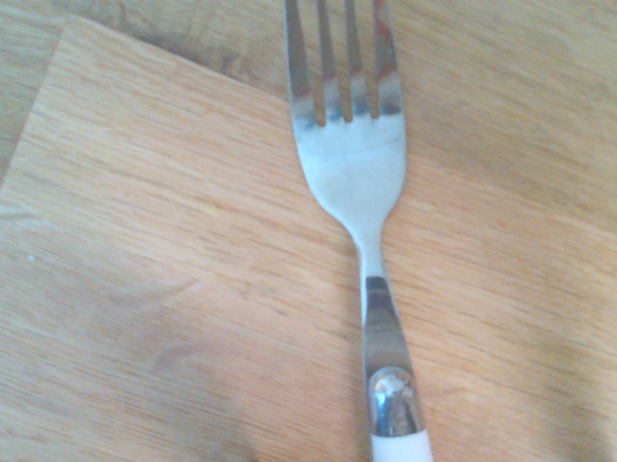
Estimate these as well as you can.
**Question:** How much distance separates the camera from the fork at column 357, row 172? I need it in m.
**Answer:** 0.140m

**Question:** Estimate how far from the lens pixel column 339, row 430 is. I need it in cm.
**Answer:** 14.2cm

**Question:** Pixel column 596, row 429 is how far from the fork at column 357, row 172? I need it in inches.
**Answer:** 3.3in

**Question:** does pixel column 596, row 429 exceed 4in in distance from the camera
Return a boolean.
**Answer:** True

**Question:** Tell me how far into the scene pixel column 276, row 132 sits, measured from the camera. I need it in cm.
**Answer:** 14.2cm

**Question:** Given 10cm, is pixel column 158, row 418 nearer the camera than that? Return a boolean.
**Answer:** False

